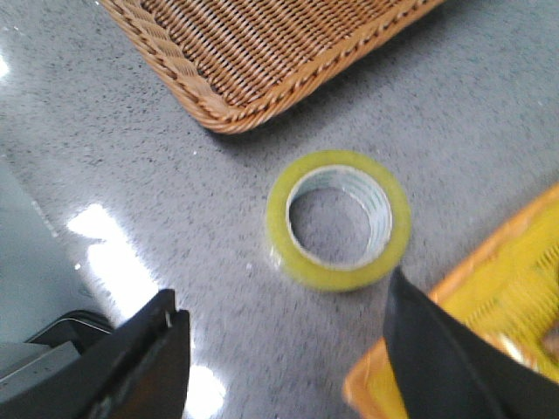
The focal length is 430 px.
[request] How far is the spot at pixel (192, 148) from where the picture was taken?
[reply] 38.0 cm
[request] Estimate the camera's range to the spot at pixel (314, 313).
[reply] 35.1 cm
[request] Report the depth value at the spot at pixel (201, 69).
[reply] 38.7 cm
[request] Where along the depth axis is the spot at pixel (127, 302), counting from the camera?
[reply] 34.1 cm
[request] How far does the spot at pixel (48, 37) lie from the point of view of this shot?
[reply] 39.7 cm
